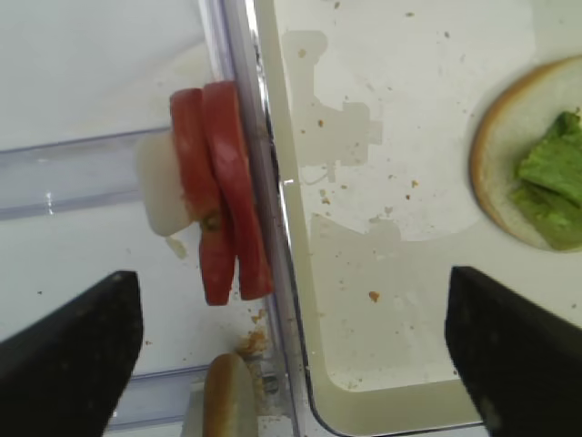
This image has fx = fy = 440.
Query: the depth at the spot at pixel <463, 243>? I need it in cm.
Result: About 23 centimeters from the camera.
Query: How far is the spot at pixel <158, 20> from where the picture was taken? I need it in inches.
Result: Roughly 8 inches from the viewpoint.
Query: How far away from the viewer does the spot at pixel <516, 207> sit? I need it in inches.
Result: 8 inches from the camera.
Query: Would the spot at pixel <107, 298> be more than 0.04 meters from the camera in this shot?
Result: yes
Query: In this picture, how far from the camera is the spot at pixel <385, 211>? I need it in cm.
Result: The spot at pixel <385, 211> sits about 23 centimeters away.
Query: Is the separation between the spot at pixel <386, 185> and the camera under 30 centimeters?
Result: yes
